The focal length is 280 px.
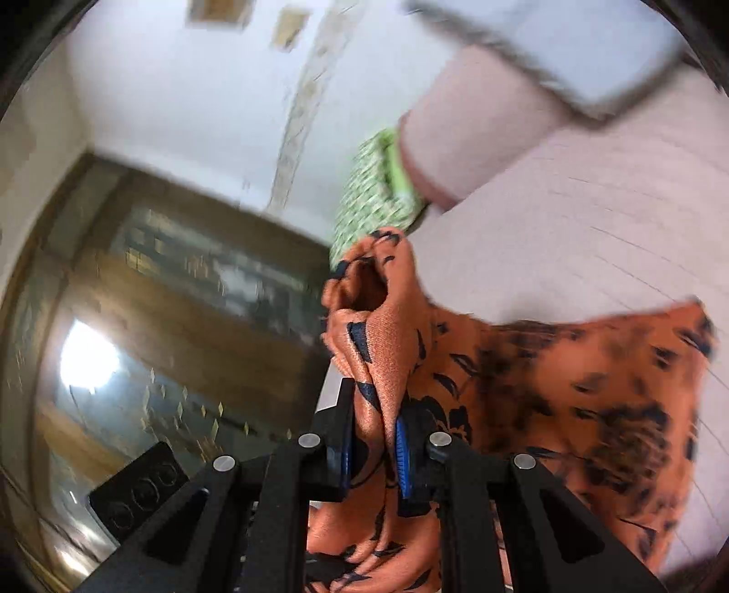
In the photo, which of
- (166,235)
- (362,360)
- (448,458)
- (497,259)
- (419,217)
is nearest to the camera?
(448,458)

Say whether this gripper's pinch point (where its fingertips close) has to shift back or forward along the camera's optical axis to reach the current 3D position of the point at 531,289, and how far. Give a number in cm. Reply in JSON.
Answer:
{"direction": "forward", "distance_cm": 20.9}

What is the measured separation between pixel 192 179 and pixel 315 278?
101.7 cm

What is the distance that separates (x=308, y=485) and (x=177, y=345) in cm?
154.2

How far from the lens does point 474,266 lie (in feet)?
1.583

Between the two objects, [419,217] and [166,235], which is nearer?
[419,217]

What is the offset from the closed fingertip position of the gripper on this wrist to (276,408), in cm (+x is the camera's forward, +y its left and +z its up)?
(129.0, 48.9, -49.8)

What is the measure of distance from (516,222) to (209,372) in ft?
4.852

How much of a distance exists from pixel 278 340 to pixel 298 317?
0.597ft

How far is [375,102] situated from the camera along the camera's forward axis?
80.1cm

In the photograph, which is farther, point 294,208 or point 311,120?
point 294,208

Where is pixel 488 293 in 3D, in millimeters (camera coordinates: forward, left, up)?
(422, -195, 27)

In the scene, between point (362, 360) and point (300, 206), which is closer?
point (362, 360)

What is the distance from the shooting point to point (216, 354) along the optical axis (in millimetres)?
1336

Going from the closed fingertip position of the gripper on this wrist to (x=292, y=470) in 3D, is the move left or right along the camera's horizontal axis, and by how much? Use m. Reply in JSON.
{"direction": "left", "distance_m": 0.021}

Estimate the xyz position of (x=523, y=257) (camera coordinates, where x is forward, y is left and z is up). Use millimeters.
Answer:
(373, -236, 78)

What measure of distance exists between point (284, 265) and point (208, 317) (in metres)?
0.540

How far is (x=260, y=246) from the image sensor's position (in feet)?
5.098

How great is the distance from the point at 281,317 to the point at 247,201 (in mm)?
719

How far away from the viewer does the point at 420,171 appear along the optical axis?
2.259ft

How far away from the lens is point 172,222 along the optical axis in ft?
4.366

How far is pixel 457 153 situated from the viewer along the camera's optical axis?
1.895 feet

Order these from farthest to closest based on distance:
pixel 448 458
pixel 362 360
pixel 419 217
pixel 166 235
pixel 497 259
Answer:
pixel 166 235 > pixel 419 217 > pixel 497 259 > pixel 362 360 > pixel 448 458

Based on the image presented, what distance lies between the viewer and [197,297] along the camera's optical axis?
1353 mm

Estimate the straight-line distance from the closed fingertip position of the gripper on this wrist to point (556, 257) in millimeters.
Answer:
330

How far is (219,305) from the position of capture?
140.2cm

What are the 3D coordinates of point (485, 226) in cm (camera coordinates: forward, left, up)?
(49.4, -23.1, 16.1)
